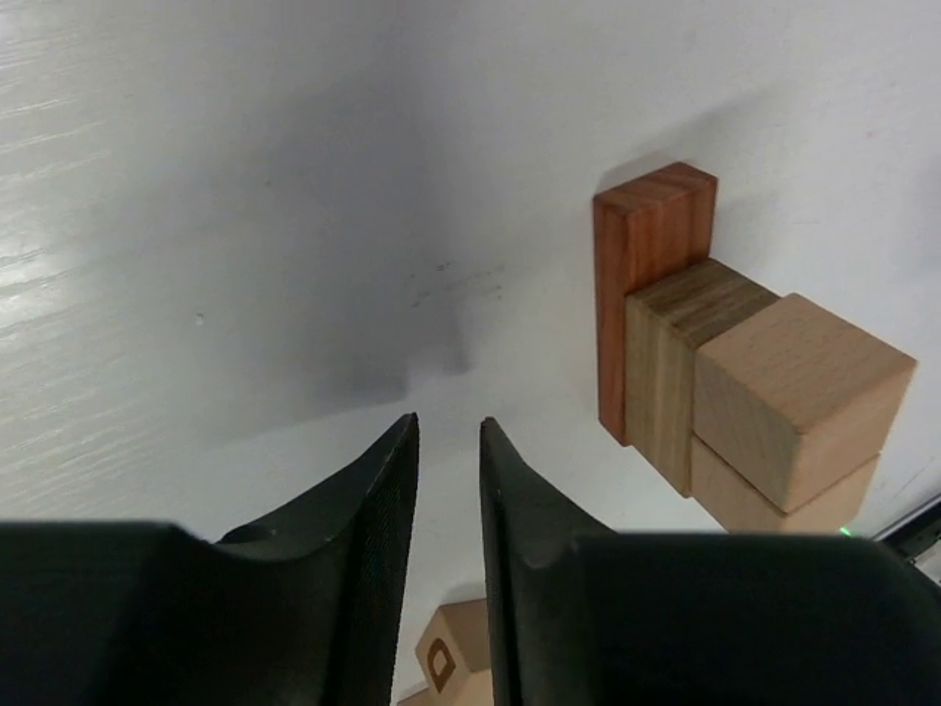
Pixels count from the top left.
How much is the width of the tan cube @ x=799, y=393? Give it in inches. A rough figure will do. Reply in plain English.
Measured across, the tan cube @ x=799, y=393 comes to 2 in.

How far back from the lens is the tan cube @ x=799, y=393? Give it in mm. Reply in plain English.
The estimated depth of the tan cube @ x=799, y=393 from the camera is 113 mm.

